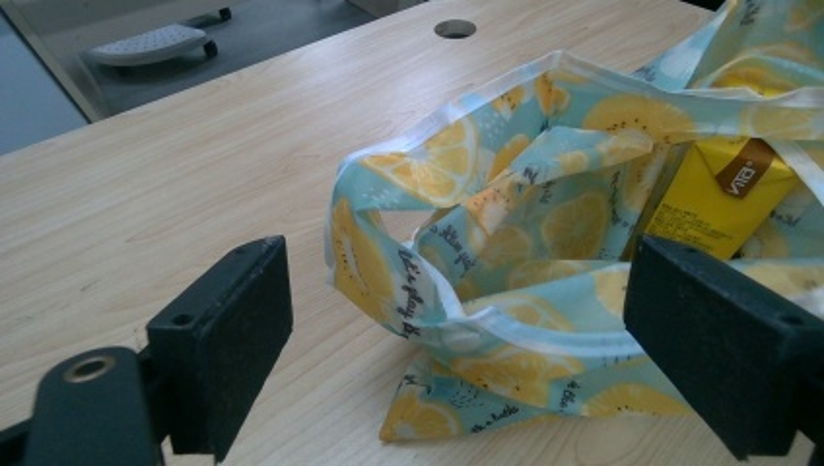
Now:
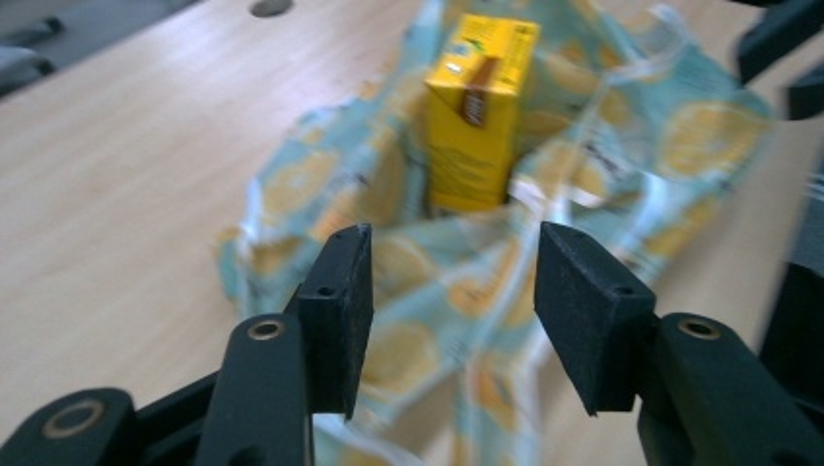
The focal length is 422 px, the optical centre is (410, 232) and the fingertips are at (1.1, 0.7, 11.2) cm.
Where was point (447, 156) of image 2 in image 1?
[678, 218]
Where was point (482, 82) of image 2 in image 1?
[767, 157]
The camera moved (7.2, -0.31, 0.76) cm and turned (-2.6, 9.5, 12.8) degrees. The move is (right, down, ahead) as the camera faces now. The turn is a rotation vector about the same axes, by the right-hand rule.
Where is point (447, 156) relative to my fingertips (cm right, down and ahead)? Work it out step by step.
Same point in image 1: (678, 218)
Lens distortion: small
Without the rotation = (678, 218) rotated by (2.6, -9.5, -12.8) degrees = (579, 154)
Parallax in x = 579 - 447 = 132 px
Pixels from centre = 579 - 410 = 169 px
Depth = (focal length · move right - pixels from centre · move ahead) / parallax = (422 · 7.2 - 169 · 0.76) / 132 = (3038.4 - 128.44) / 132 = 2909.96 / 132 = 22.0 cm
Right of the camera = (x - centre x) · depth / focal length = (447 - 410) · 22.0 / 422 = 1.9 cm
Down from the camera = (y - centre y) · depth / focal length = (156 - 232) · 22.0 / 422 = -4.0 cm
Offset = (right, down, depth) - fingertips = (1.9, -4.0, 22.0) - (1.1, 0.7, 11.2) = (0.8, -4.7, 10.8) cm
If I closed now, would that point be between the fingertips? no
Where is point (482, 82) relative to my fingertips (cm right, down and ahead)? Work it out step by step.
Same point in image 1: (767, 157)
Lens distortion: small
Without the rotation = (767, 157) rotated by (2.6, -9.5, -12.8) degrees = (641, 84)
Parallax in x = 641 - 482 = 159 px
Pixels from centre = 641 - 410 = 231 px
Depth = (focal length · move right - pixels from centre · move ahead) / parallax = (422 · 7.2 - 231 · 0.76) / 159 = (3038.4 - 175.56) / 159 = 2862.84 / 159 = 18.0 cm
Right of the camera = (x - centre x) · depth / focal length = (482 - 410) · 18.0 / 422 = 3.1 cm
Down from the camera = (y - centre y) · depth / focal length = (82 - 232) · 18.0 / 422 = -6.4 cm
Offset = (right, down, depth) - fingertips = (3.1, -6.4, 18.0) - (1.1, 0.7, 11.2) = (2.0, -7.1, 6.8) cm
If I closed now, would that point be between the fingertips? no
